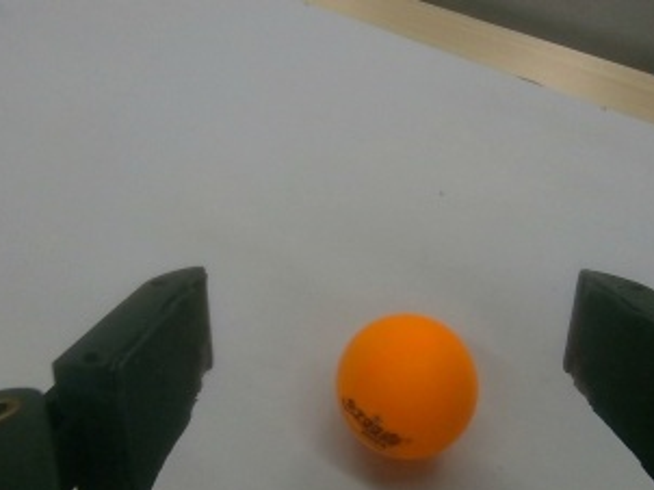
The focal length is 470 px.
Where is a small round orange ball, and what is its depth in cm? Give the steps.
Position in the image: (406, 384)
Edges: (355, 335), (456, 436)
Apparent span = √((456 − 355)² + (436 − 335)²) = 143 px
Actual span ≈ 3.8 cm
Distance = focal length × actual span ÷ apparent span = 470 × 3.8 ÷ 143 = 12.5 cm
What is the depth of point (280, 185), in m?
0.214
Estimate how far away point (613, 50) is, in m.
1.666
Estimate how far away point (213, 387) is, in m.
0.156
